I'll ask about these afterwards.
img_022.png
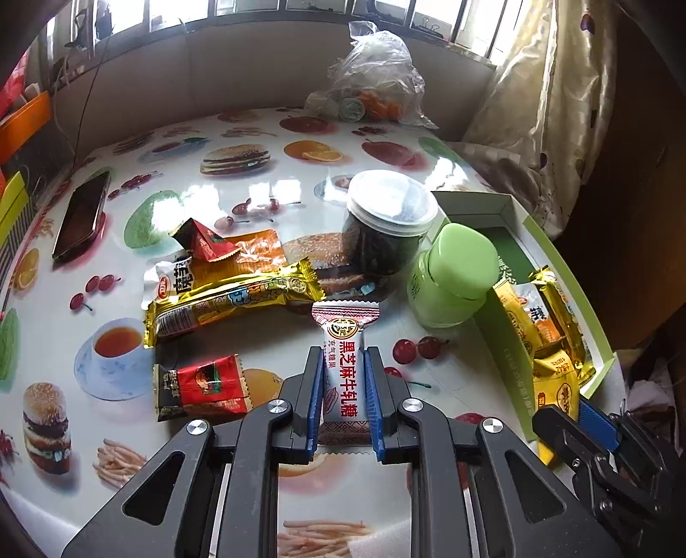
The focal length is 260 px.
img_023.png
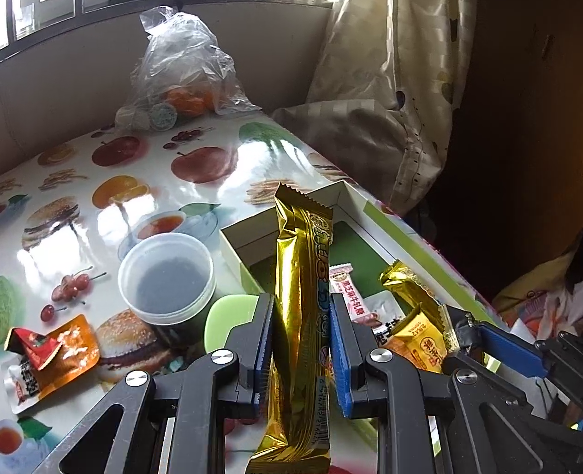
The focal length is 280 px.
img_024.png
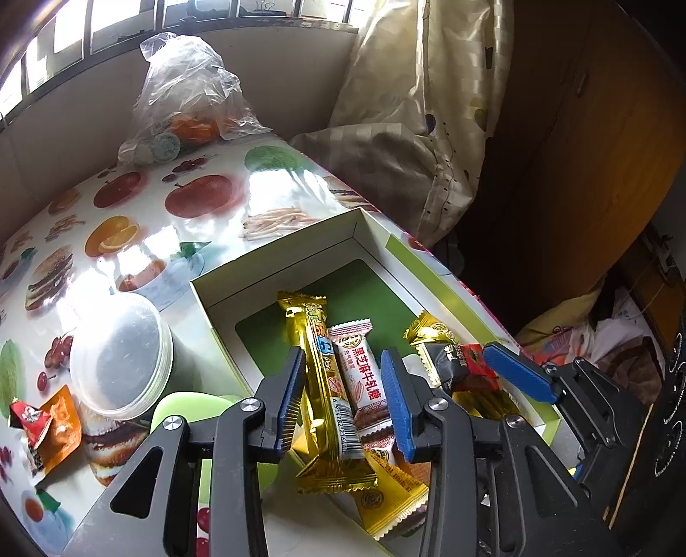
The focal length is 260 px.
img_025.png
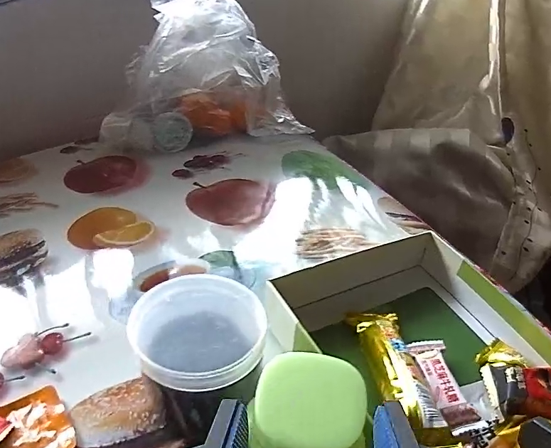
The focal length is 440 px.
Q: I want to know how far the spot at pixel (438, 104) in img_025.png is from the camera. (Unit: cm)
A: 72.1
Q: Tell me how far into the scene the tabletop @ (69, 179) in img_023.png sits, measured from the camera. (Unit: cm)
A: 31.1
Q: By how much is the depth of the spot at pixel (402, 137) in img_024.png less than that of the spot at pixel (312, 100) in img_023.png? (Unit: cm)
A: 17.3
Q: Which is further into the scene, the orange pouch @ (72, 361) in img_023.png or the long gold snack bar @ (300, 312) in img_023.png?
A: orange pouch
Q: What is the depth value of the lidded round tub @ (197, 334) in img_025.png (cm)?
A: 20.3
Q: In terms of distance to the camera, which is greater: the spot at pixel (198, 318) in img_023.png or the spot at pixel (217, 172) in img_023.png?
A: spot at pixel (217, 172) in img_023.png
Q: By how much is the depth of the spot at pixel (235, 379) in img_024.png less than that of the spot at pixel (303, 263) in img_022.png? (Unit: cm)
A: 4.0
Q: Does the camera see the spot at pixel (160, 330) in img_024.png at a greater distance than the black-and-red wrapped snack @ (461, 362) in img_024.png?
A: no
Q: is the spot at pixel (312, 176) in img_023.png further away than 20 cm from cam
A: yes
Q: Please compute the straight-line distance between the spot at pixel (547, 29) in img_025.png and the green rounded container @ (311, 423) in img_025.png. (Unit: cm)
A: 66.9
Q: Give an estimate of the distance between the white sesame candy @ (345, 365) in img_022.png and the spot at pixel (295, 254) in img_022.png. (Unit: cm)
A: 13.1
